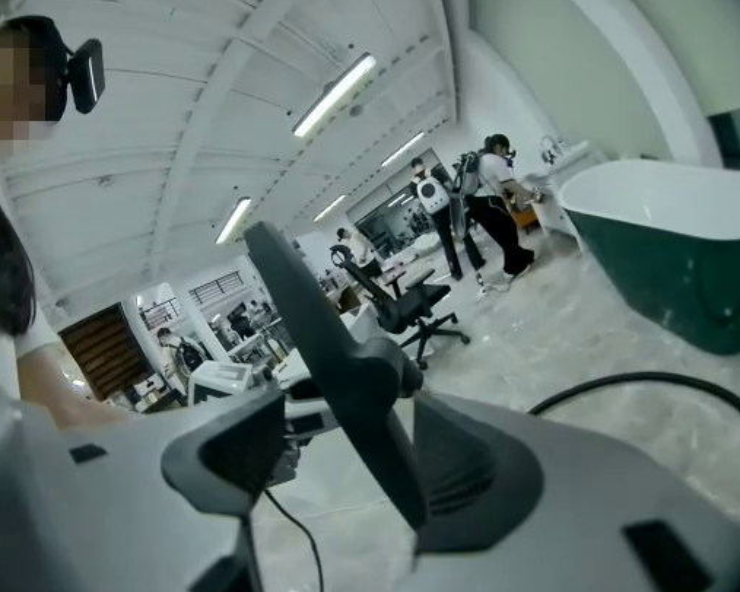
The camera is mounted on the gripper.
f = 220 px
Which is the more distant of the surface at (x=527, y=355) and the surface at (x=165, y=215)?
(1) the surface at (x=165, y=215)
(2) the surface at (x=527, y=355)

1

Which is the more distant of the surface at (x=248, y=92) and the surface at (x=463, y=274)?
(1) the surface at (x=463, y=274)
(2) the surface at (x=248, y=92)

1

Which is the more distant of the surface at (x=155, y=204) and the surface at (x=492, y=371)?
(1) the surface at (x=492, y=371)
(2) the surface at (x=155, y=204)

2

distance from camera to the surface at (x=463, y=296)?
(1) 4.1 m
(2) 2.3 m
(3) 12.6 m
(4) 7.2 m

2

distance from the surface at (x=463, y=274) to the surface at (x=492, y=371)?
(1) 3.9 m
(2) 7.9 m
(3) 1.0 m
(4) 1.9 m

4

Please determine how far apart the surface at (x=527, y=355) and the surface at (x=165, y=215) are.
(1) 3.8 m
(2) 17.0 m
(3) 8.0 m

1

